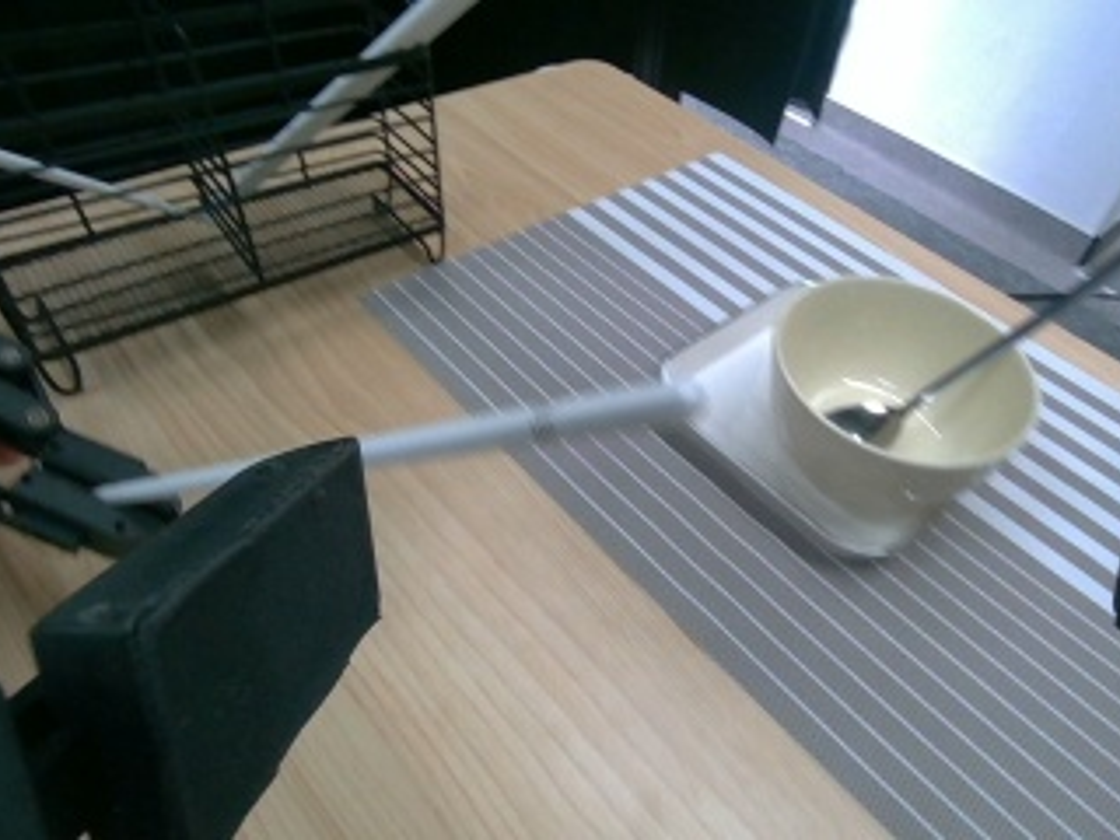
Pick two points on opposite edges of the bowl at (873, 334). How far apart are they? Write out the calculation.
Physical span ≈ 11.6 cm
Edge pixels: (797, 298), (977, 479)
Apparent span = √((977 - 797)² + (479 - 298)²) = 255 px
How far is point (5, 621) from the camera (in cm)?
28.2
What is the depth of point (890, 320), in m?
0.38
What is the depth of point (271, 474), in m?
0.07
